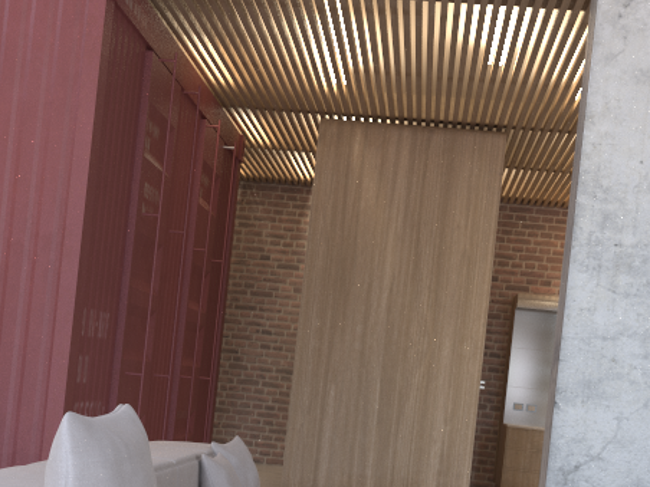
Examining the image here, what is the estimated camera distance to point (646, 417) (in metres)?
6.01

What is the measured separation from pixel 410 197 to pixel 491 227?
26.6 inches

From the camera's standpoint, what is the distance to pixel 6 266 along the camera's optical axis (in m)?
6.47

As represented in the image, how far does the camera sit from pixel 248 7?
766 cm

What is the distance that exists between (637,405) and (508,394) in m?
7.47

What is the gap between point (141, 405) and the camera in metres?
8.07

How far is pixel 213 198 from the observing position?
10204 mm

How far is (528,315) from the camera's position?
1351 centimetres

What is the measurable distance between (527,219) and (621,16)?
7.89 metres

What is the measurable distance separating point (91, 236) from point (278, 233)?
7569 millimetres

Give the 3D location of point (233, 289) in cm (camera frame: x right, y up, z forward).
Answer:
(-103, -52, 1420)

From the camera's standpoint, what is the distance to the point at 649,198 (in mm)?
6137

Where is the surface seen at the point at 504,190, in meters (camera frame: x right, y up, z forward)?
(1.83, 0.53, 13.25)

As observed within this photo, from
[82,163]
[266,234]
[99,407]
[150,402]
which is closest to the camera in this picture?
[82,163]

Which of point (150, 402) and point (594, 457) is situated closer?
point (594, 457)

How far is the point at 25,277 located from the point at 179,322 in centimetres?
293

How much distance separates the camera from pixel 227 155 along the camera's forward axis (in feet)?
35.6

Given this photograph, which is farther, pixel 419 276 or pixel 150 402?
pixel 419 276

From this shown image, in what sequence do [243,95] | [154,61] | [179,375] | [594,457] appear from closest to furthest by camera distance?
1. [594,457]
2. [154,61]
3. [179,375]
4. [243,95]

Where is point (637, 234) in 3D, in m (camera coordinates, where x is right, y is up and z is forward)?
(1.48, 0.03, 6.12)

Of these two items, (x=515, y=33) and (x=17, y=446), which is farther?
(x=515, y=33)

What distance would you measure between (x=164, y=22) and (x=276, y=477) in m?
5.56

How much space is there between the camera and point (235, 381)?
14082mm
